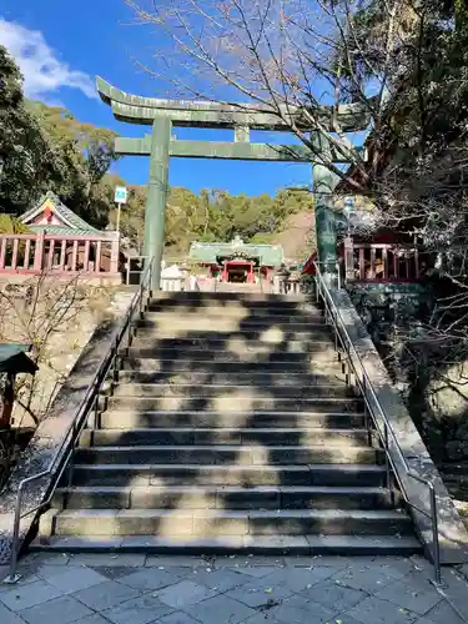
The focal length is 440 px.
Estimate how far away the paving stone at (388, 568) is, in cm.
296.9
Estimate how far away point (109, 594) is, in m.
2.553
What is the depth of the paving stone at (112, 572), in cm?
281.1
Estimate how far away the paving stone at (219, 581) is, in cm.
273.4
